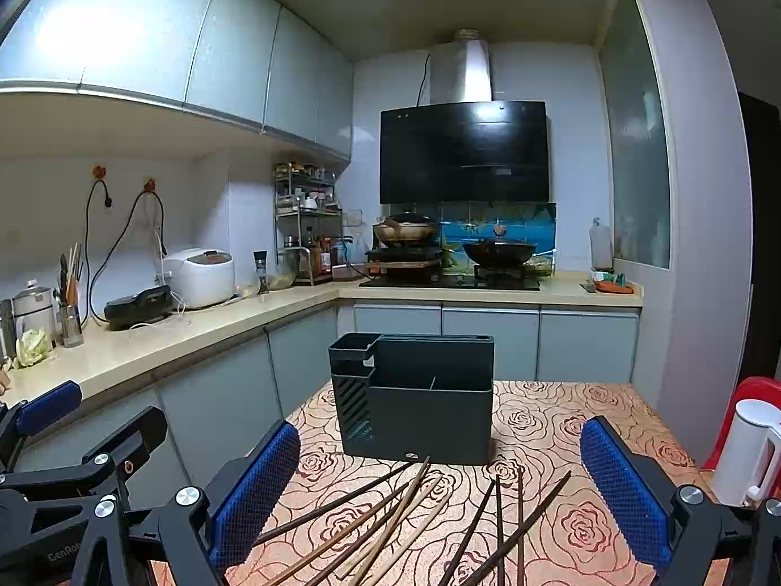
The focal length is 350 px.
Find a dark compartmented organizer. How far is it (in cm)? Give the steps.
Location: (409, 395)
Endpoints: (334, 397), (492, 400)
Span in the image = √((492 - 334)² + (400 - 397)²) = 158 px
Physical span ≈ 20.5 cm
Depth = focal length × physical span / span in the image = 350 × 20.5 / 158 = 45.4 cm
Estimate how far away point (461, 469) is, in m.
0.44
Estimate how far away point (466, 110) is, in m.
1.48
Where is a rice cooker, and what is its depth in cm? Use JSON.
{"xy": [198, 275], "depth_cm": 99.3}
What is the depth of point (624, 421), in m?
0.52
